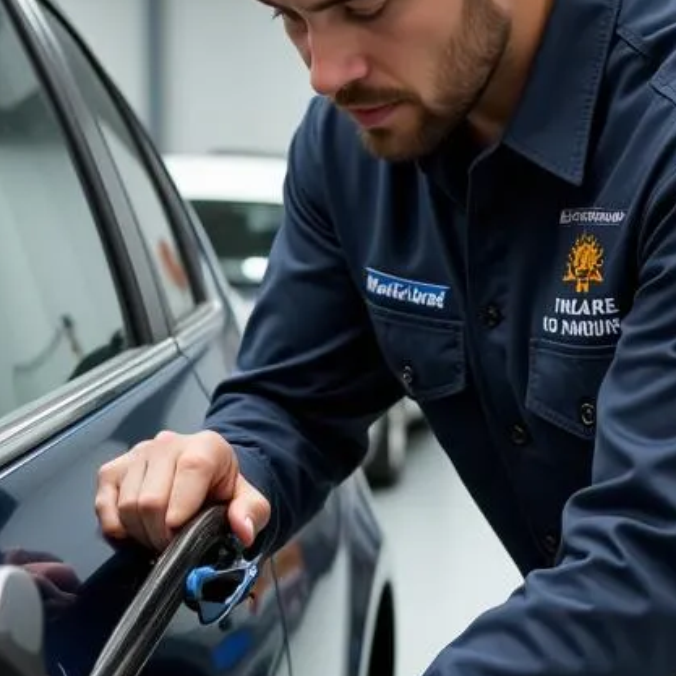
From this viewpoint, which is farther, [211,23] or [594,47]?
[211,23]

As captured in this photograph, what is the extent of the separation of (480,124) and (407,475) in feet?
20.3

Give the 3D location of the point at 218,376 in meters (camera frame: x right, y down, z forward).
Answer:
(-0.13, 0.04, 1.87)

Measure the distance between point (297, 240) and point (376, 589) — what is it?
716mm

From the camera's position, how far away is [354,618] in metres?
2.07

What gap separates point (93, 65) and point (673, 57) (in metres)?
0.87

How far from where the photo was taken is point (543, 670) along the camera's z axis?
115cm

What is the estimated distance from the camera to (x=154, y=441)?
1.31 metres

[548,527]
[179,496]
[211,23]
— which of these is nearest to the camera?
[179,496]

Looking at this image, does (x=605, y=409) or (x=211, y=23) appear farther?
(x=211, y=23)

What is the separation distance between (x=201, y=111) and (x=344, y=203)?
1441cm

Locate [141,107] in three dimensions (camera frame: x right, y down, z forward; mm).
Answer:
(-1842, -2160, 15728)

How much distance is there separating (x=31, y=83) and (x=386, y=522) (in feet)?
15.5

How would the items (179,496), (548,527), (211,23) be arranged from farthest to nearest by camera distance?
(211,23)
(548,527)
(179,496)

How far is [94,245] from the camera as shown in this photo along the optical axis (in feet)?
5.80

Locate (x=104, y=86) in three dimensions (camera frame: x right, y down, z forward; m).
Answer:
(-0.29, -0.31, 2.05)

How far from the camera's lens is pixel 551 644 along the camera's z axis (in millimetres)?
1163

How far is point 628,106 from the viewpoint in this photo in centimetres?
137

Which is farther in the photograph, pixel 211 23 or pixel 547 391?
pixel 211 23

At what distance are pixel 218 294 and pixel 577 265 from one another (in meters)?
0.89

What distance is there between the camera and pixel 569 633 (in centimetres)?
117

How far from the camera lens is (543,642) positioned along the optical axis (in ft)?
3.82

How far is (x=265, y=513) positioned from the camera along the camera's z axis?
1.38 meters
